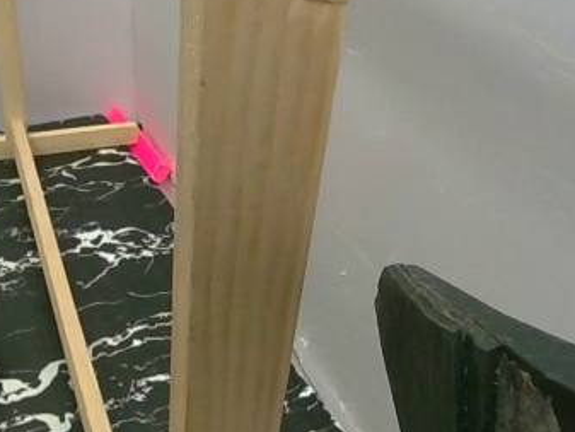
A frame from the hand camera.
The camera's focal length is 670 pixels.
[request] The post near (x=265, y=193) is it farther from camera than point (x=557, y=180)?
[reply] no
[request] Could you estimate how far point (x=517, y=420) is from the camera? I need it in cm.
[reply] approximately 8.8 cm
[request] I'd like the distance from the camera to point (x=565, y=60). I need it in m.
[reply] approximately 0.308 m
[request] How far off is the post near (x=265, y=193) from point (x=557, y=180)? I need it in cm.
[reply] approximately 24.3 cm
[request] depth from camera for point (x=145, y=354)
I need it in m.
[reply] approximately 0.510 m
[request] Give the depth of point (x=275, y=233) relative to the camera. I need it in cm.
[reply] approximately 12.1 cm
